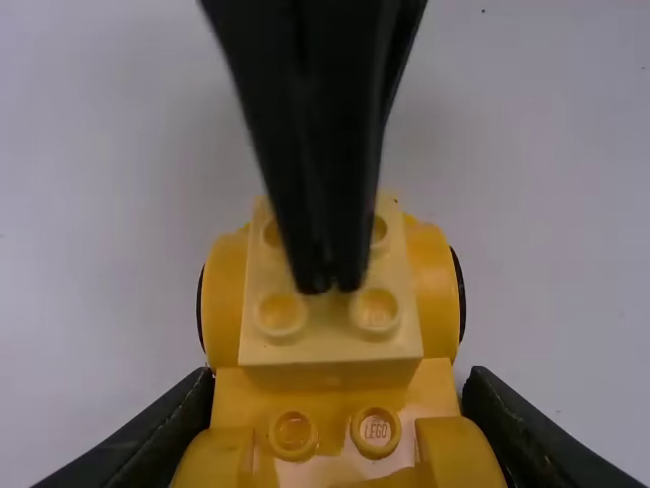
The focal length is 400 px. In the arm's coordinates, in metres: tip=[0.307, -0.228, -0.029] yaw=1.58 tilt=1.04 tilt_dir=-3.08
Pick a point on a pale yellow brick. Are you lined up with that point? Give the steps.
Pale yellow brick: at (330, 334)
Going straight down, the gripper lands at: (335, 392)
Error right in the picture ≈ 0.002 m
Error up in the picture ≈ 0.003 m
Picture right, in the arm's axes = (cos(yaw), sin(yaw)) = (cos(1.58), sin(1.58)) = (-0.009, 1.000)
Picture up, in the arm's axes = (-sin(yaw), cos(yaw)) = (-1.000, -0.009)
Move = error right × picture right + error up × picture up = 0.002 × (-0.009, 1.000) + 0.003 × (-1.000, -0.009) = (-0.003, 0.002) m
Target = tip + move = (0.307, -0.228) + (-0.003, 0.002) = (0.304, -0.226) m
Distance to move = √((-0.003)² + 0.002²) = 0.004 m
Lined up (within 0.02 m)? 0.004 < 0.02, so yes
